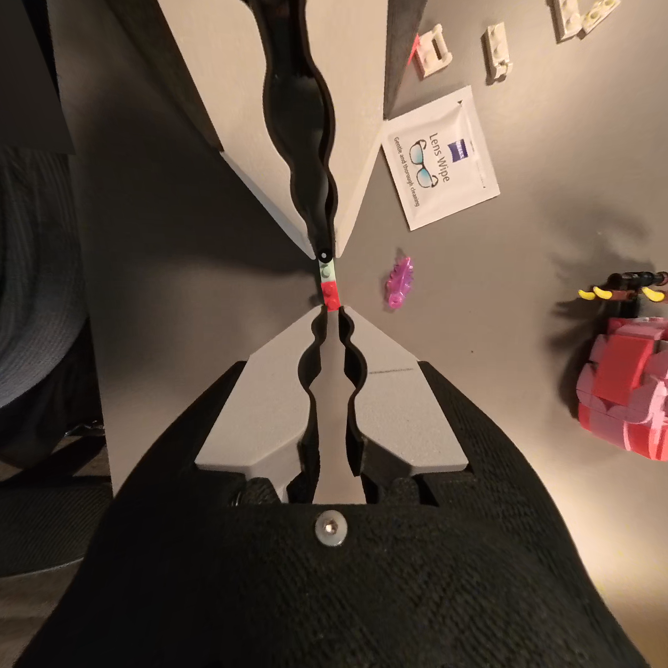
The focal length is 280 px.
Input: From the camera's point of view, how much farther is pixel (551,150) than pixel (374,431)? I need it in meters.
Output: 0.074 metres
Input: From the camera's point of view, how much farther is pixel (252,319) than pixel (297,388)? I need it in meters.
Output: 0.078 metres
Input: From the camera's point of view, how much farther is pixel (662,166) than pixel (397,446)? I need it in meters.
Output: 0.078 metres
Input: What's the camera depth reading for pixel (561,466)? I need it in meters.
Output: 0.172 metres
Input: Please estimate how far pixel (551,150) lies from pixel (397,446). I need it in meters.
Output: 0.177 metres
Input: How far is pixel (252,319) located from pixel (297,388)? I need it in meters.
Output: 0.090 metres
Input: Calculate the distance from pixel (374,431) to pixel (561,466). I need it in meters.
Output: 0.173 metres
